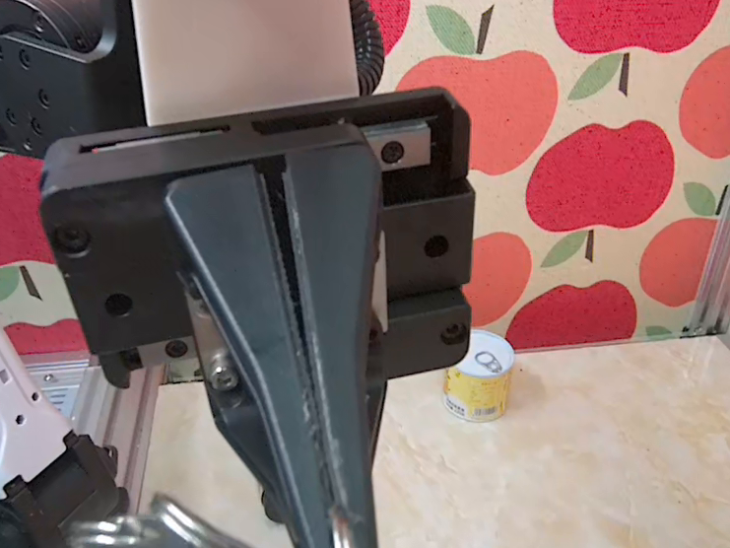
Say the depth of the spot at pixel (365, 420). Tell me briefly. Answer: Approximately 11.0 cm.
Answer this for the image: the spot at pixel (321, 110) closer to the camera than the spot at pixel (36, 43)? (Y/N) Answer: Y
I want to know how far the spot at pixel (710, 53) is from the camera. Answer in a sentence. Answer: I'd say 74.7 cm.
What is the depth value of the spot at pixel (637, 400)? Answer in a sentence. Answer: Its depth is about 75.6 cm.
Tell me how far into the scene the spot at pixel (460, 265) sits, measured from the camera. Tell me briefly. Answer: 17.9 cm, roughly.
Estimate how far from the lens the spot at pixel (718, 322) is. Answer in a sentence. Answer: I'd say 89.8 cm.
In the actual world, the spot at pixel (460, 265) is how far from the spot at pixel (36, 43)? Answer in a sentence. Answer: I'd say 16.5 cm.
